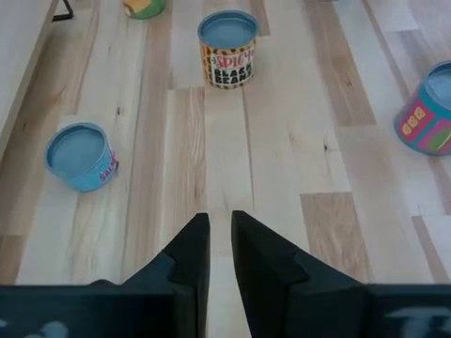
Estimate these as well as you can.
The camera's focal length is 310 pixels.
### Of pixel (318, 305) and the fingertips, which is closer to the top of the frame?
the fingertips

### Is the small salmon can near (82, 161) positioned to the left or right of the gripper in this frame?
left

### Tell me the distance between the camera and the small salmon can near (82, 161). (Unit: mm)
306 millimetres

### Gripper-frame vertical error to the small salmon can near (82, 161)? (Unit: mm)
down: 38 millimetres

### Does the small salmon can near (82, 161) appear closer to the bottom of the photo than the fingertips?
no

